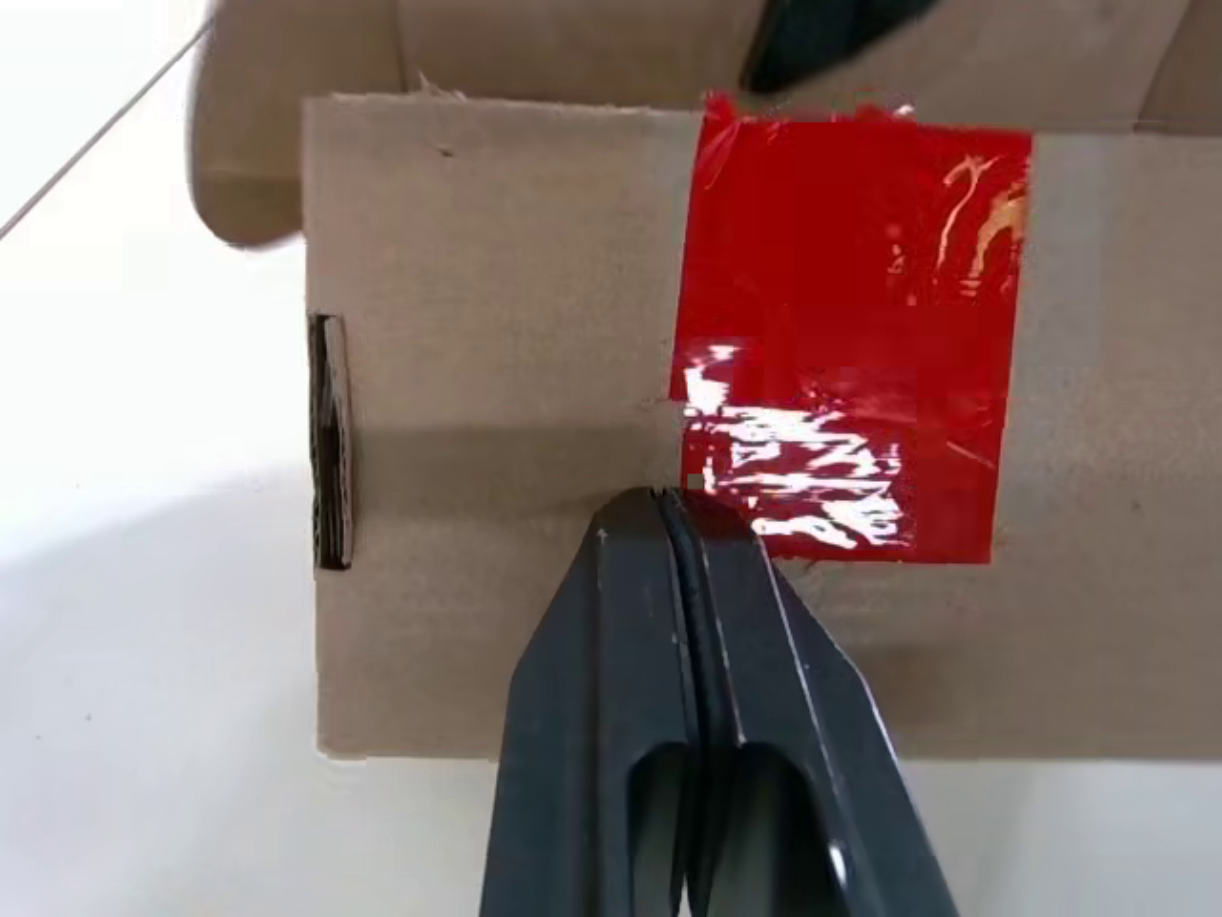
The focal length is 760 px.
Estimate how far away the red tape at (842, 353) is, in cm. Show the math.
Physical span ≈ 5.8 cm
Edge pixels: (821, 559), (867, 114)
Span in pixels = √((867 - 821)² + (559 - 114)²) = 447 px
Distance from the camera = focal length × physical span / span in pixels = 760 × 5.8 / 447 = 9.9 cm
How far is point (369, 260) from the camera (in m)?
0.095
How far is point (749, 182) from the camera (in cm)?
9.6
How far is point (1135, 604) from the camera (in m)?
0.100
